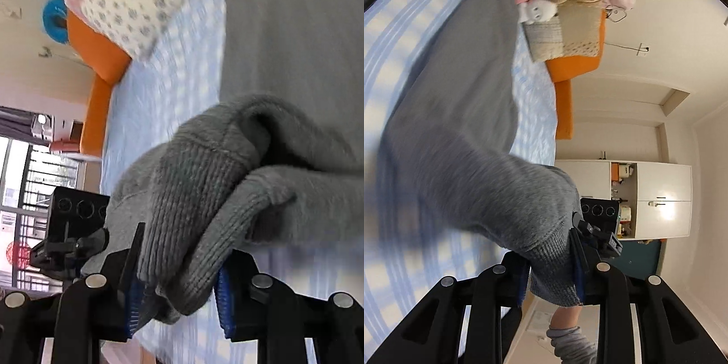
Query: what is distance of the spot at pixel [30, 164] to the camera
Measure in metres. A rough figure will do.
Result: Roughly 2.86m.
Query: What is the depth value of the spot at pixel [145, 98]? Measure in metres. A rough figure will do.
Result: Somewhere near 0.86m.
Query: Give me the depth of the spot at pixel [23, 108]. Measure in metres. A rough figure will do.
Result: It's roughly 1.60m from the lens.
